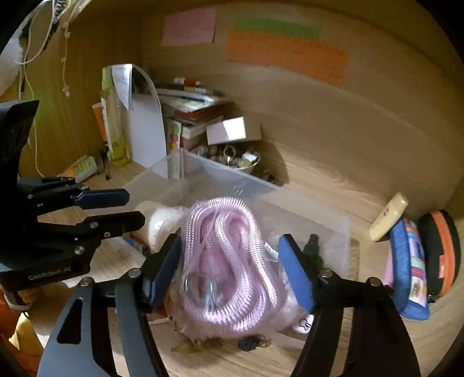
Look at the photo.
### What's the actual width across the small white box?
3.7 centimetres

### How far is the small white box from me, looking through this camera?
26.4 centimetres

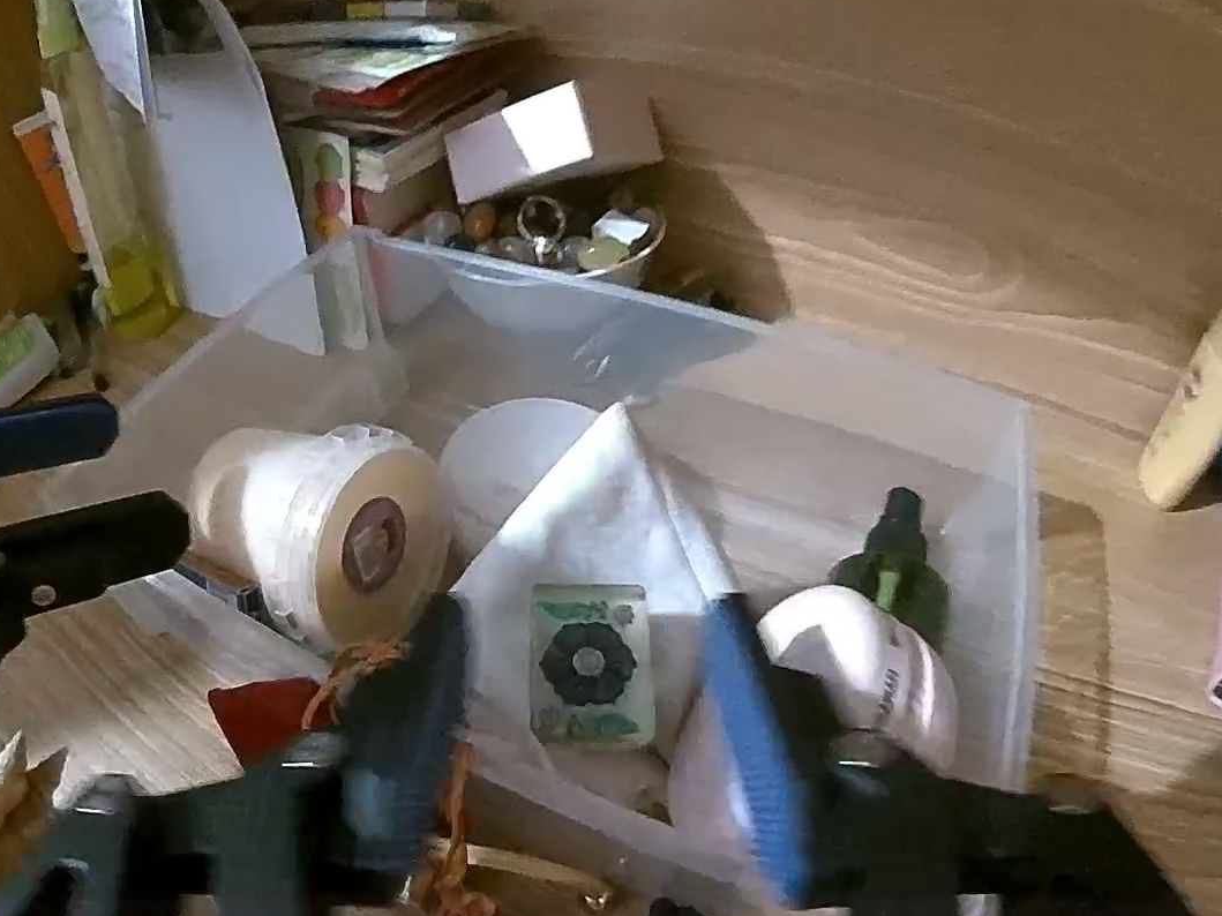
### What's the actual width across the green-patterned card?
2.4 centimetres

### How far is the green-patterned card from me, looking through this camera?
14.0 centimetres

